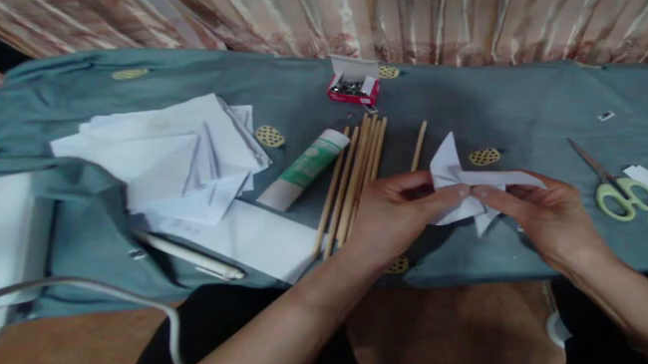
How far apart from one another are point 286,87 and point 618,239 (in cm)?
44.4

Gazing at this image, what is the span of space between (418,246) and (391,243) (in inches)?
3.43

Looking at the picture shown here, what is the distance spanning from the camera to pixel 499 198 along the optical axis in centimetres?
22.5

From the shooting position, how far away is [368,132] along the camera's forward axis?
0.368 metres

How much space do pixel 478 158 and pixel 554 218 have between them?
0.146 m

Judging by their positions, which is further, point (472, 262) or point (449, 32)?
point (449, 32)

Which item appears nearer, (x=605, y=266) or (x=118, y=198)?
(x=605, y=266)

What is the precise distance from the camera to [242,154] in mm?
372

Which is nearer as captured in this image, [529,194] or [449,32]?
[529,194]

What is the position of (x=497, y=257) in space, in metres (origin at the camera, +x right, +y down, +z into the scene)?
(0.161, 0.098, 0.276)

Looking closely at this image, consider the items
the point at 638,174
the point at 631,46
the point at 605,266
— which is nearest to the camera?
the point at 605,266

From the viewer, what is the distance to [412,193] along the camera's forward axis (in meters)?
0.275

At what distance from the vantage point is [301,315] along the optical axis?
0.229m

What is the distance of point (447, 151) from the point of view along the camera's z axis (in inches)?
9.15

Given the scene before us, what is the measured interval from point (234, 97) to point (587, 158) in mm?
433

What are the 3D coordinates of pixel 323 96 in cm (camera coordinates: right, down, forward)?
(0.1, -14.2, 41.1)

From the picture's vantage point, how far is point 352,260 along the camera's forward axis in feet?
0.773

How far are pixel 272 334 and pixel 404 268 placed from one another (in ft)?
0.410

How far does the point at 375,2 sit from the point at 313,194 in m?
0.564

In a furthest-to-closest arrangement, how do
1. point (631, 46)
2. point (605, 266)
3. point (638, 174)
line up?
point (631, 46)
point (638, 174)
point (605, 266)

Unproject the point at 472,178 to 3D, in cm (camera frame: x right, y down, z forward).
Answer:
(11.5, -0.3, 23.3)

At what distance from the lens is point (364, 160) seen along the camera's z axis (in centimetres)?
35.4

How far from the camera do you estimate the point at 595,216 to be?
26.8cm
